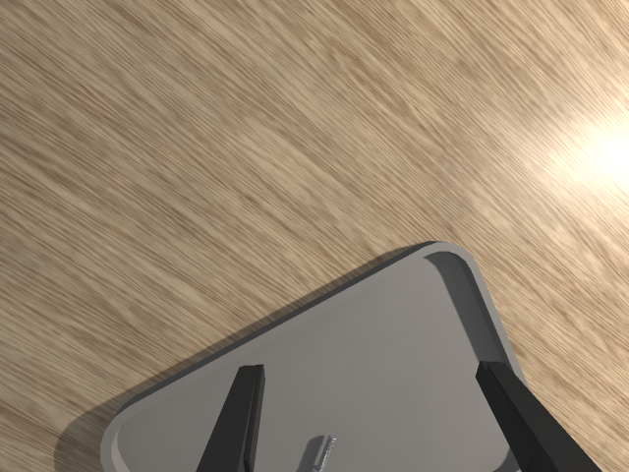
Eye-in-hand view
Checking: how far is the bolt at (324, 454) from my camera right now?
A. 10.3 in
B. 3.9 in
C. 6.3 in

A. 10.3 in

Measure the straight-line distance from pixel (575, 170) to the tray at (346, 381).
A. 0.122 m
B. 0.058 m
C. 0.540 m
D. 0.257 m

D. 0.257 m

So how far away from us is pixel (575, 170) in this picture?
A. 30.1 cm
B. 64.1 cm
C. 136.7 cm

A. 30.1 cm

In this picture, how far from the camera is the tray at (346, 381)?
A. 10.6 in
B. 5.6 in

A. 10.6 in

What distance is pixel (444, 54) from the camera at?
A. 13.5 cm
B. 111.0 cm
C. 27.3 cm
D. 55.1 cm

C. 27.3 cm

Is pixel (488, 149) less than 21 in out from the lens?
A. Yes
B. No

A. Yes

